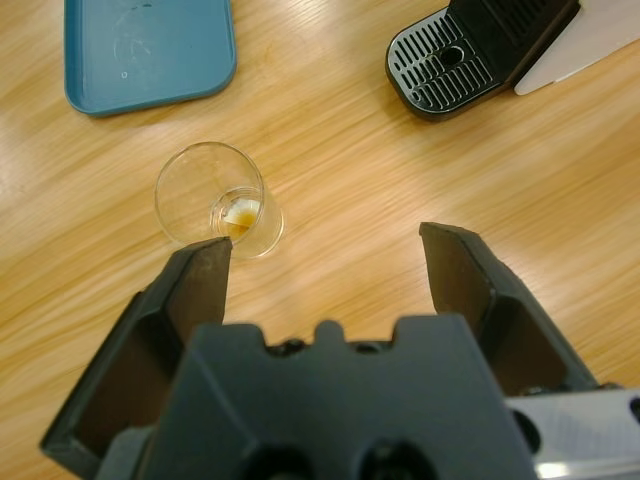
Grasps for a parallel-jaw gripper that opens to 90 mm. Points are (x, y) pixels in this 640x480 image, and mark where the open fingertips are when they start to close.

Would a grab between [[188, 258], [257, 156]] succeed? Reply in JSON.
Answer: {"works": true}

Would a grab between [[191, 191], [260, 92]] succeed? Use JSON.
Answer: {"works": false, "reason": "finger_hits_object"}

